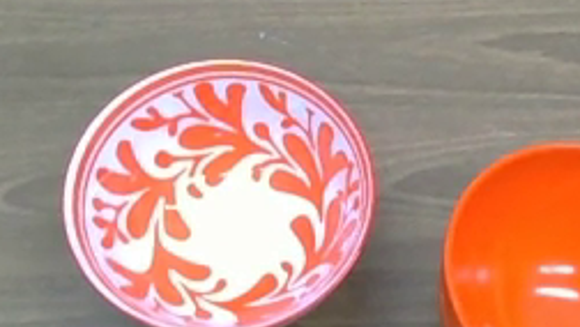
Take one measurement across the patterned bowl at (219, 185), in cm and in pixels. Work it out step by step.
Physical span ≈ 11.3 cm
Edge pixels: (65, 199), (374, 199)
Span in the image = 374 - 65 = 309 px
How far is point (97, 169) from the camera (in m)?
0.34
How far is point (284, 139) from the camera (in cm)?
37.4
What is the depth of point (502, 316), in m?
0.32
